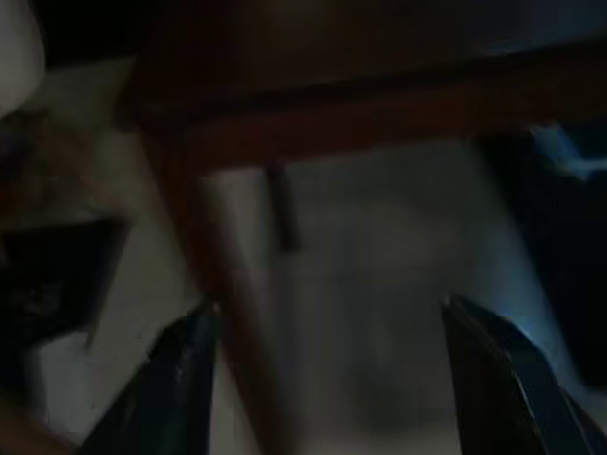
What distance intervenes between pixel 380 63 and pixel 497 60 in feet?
0.242

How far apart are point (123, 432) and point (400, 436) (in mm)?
873

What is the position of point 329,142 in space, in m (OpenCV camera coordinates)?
(0.018, -0.059, 0.407)

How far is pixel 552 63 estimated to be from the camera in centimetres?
37.0

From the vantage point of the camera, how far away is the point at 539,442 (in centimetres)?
7.4

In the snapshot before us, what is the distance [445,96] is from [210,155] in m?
0.166

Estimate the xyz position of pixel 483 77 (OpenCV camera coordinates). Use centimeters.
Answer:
(11.4, -9.5, 37.7)

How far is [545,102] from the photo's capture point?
1.263 ft

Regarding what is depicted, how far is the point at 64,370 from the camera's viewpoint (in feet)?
3.533

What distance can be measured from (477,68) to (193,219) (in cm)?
23.3

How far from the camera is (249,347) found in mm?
576

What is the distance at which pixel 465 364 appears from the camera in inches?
3.73

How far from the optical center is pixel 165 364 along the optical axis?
8.3 cm

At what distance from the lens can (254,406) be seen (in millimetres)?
618

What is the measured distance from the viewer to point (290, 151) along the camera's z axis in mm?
413

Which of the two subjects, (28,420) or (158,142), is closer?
(158,142)

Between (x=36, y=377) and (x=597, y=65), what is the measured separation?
1048mm

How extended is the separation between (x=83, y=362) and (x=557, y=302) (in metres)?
0.872

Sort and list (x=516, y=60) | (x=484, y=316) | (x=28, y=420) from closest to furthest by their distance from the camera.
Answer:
1. (x=484, y=316)
2. (x=516, y=60)
3. (x=28, y=420)

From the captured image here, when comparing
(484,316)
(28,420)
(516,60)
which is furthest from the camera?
(28,420)

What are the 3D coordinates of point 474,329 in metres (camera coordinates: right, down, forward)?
(0.026, 0.016, 0.091)

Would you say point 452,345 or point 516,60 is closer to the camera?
point 452,345
